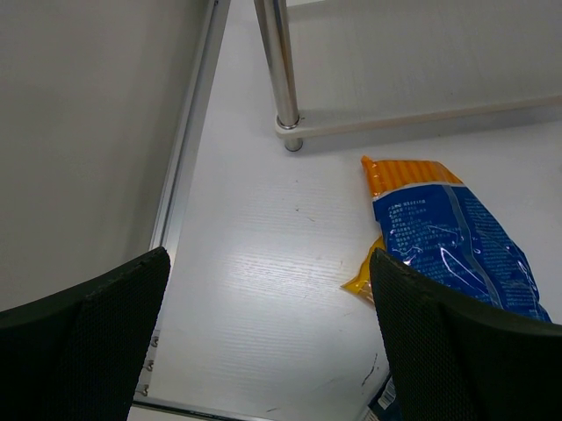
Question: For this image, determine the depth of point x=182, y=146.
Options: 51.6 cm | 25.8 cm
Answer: 51.6 cm

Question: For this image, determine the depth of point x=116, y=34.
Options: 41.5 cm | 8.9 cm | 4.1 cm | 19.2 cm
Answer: 41.5 cm

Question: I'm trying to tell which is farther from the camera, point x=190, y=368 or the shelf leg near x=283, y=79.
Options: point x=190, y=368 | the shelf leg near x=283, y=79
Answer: point x=190, y=368

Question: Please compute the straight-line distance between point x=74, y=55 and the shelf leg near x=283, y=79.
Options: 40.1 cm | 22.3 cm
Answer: 22.3 cm

